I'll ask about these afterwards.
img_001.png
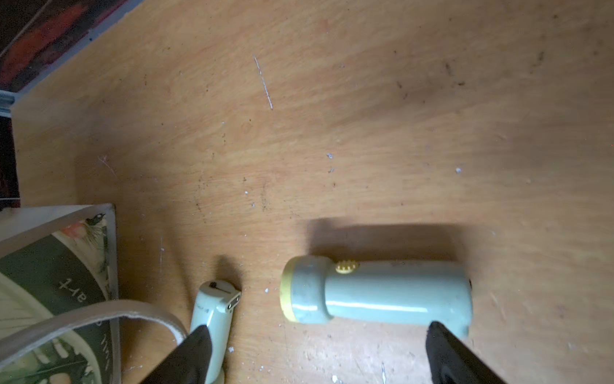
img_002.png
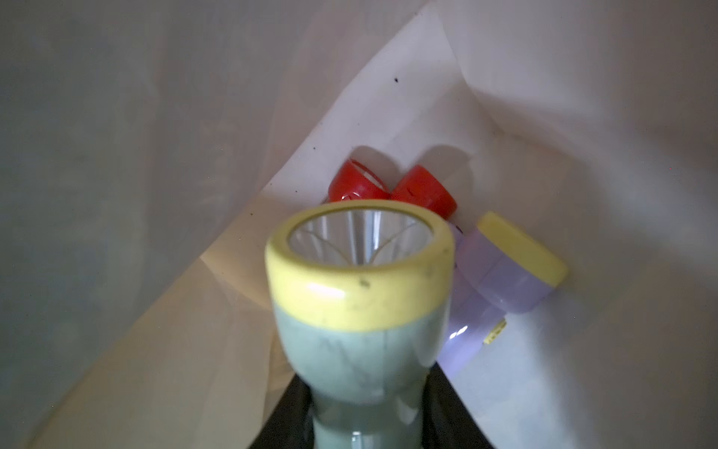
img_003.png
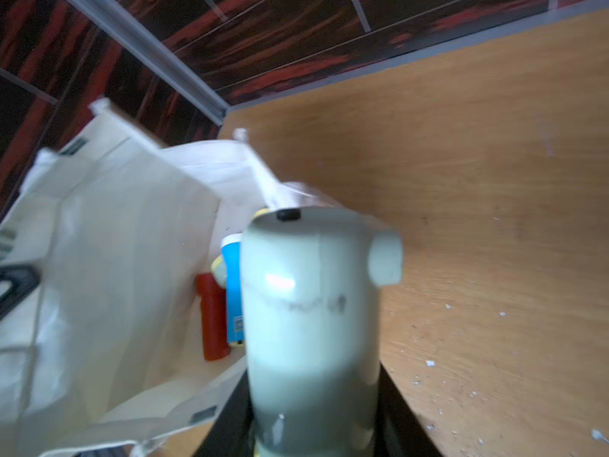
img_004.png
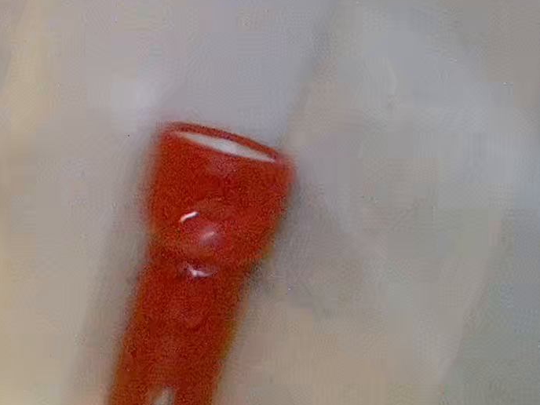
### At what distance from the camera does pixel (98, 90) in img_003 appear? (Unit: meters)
0.501 metres.

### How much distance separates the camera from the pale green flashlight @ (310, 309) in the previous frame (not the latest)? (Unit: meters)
0.059 metres.

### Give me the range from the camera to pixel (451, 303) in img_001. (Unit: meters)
0.132 metres.

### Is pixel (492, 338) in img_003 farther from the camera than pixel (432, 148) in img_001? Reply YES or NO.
YES.

